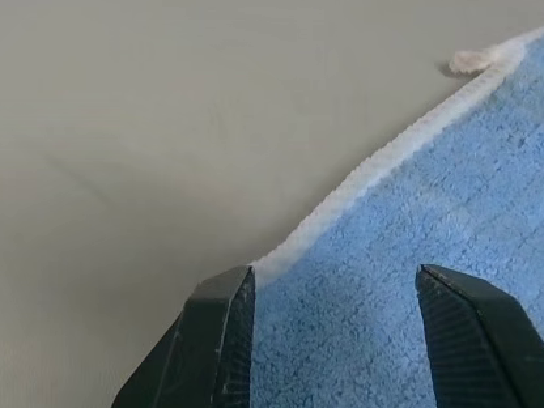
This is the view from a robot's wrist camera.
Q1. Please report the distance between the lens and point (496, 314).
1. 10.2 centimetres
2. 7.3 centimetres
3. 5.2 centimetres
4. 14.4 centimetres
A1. 2.

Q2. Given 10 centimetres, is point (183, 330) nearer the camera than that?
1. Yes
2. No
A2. 1.

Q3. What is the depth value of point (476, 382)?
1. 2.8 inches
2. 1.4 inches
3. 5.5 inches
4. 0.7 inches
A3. 1.

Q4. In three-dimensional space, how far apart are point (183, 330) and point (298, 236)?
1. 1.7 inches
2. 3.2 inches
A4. 2.

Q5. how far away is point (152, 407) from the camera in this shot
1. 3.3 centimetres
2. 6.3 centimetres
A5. 2.

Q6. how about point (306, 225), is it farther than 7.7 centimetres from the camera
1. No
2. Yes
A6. 2.

